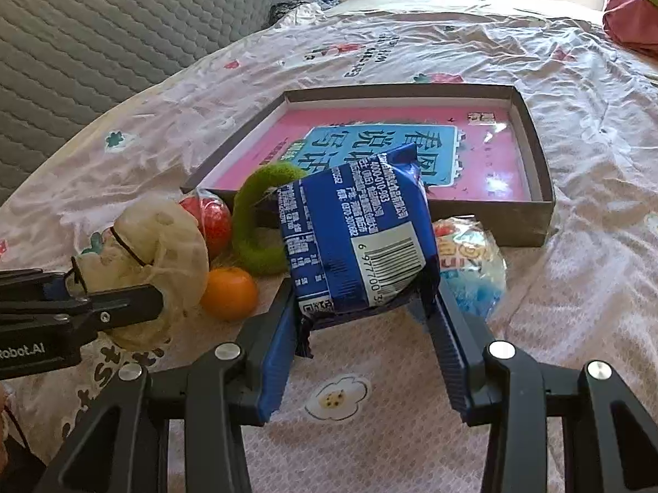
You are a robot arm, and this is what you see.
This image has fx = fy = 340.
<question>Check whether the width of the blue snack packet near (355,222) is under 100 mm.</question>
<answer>yes</answer>
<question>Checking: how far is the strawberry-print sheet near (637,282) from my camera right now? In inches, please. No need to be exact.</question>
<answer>I'd say 7 in.</answer>
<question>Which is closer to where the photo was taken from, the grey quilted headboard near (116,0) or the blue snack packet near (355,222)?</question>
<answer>Going with the blue snack packet.</answer>
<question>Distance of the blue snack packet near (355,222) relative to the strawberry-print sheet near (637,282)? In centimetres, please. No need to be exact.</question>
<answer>About 20 cm, straight-line.</answer>
